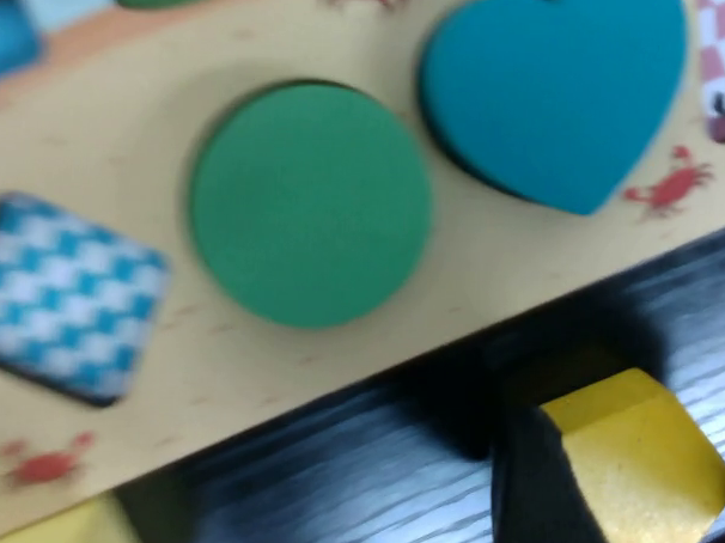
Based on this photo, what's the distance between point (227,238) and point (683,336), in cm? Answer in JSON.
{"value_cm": 8}
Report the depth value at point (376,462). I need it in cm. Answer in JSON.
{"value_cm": 13}
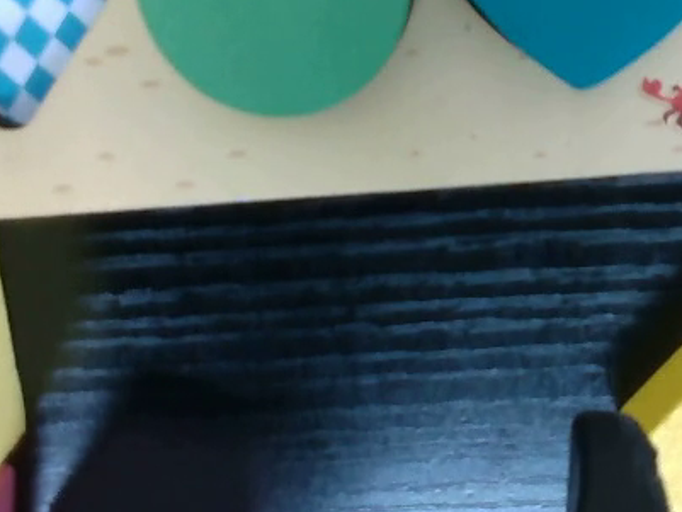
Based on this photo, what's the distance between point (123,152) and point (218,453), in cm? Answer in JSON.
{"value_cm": 5}
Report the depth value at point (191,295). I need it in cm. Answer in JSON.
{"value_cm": 15}
